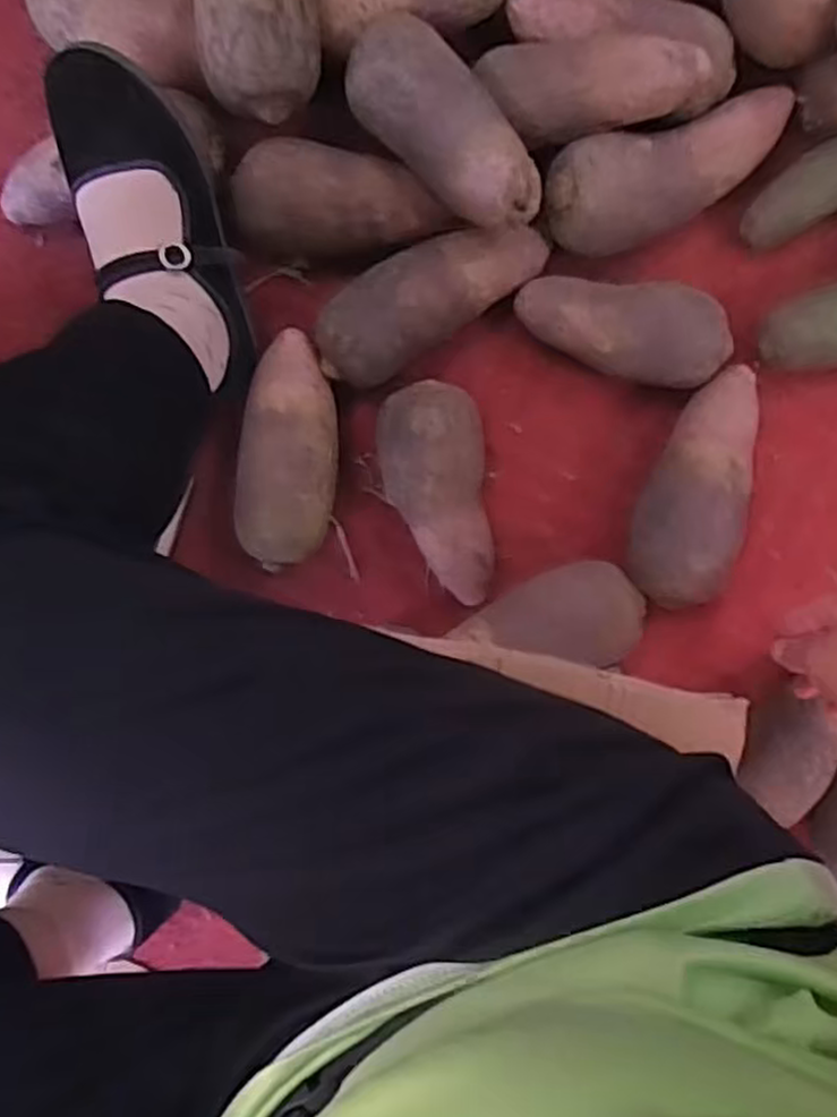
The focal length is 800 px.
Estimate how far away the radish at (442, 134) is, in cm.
53.8
